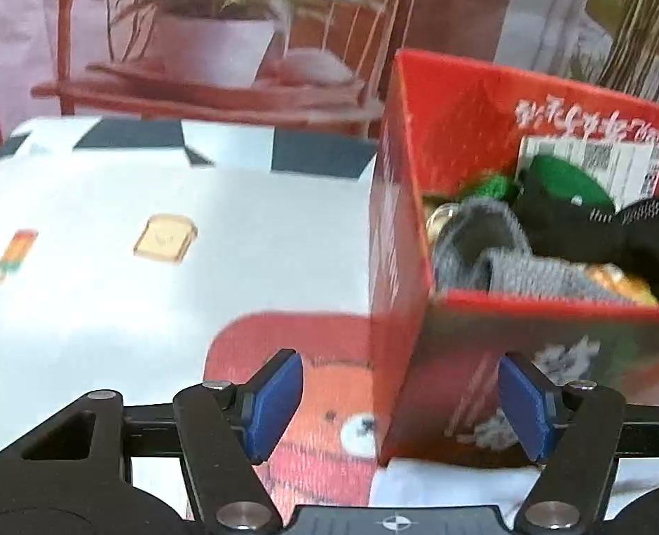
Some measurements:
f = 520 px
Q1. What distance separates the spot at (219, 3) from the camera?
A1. 49.6 cm

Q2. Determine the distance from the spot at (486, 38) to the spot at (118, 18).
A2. 41.3 cm

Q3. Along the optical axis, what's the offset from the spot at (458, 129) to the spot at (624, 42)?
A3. 15.0 cm

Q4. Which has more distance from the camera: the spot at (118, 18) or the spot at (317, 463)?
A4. The spot at (118, 18)

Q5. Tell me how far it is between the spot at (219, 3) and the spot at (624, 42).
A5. 46.1 cm

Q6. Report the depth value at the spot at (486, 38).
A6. 51.4 cm

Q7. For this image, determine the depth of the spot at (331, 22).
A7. 51.2 cm

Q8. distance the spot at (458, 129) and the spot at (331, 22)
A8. 25.2 cm

